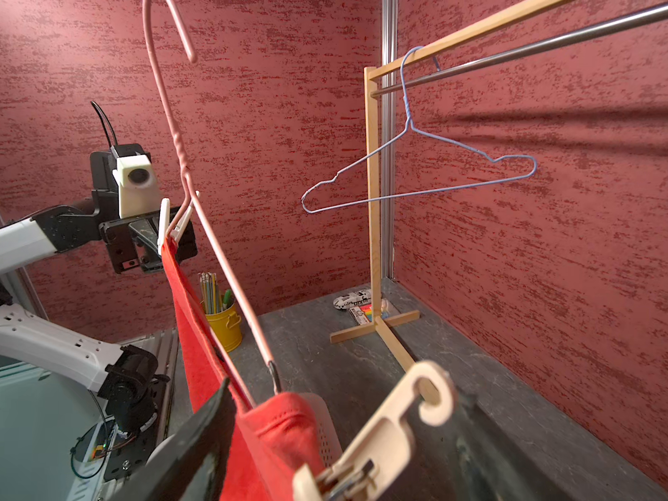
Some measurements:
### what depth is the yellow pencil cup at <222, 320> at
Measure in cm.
71.5

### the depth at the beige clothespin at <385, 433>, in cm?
8.6

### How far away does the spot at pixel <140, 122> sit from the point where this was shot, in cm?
66.6

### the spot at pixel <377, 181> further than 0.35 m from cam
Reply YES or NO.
YES

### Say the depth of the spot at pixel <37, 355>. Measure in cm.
45.3

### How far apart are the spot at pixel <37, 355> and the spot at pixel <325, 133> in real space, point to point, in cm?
76.9

